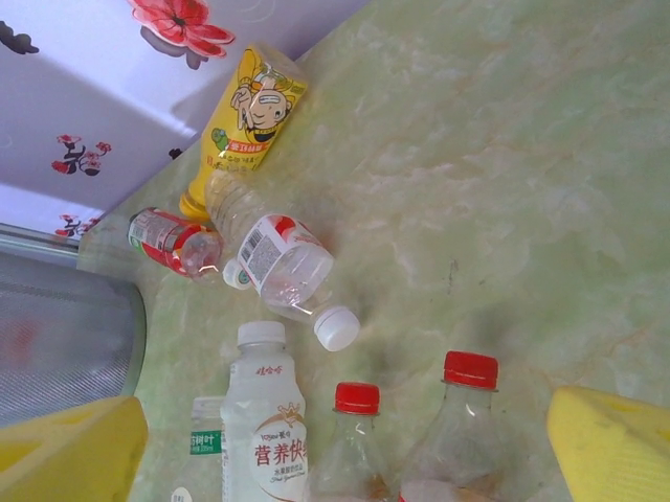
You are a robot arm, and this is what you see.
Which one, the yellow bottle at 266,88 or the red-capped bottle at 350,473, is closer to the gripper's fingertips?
the red-capped bottle

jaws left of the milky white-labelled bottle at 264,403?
no

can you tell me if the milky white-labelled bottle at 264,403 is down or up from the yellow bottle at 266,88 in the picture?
down

